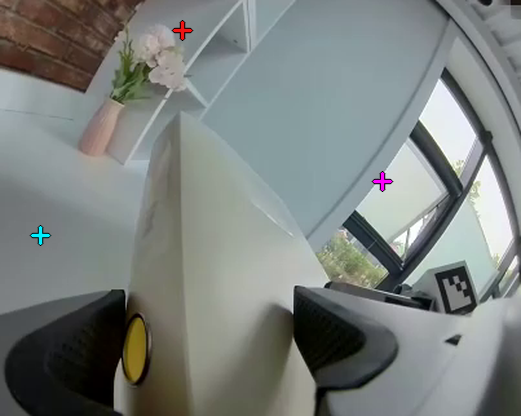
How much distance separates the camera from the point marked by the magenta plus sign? 1.489 m
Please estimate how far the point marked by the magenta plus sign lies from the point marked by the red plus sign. 1.642 m
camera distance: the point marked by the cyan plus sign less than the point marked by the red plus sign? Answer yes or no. yes
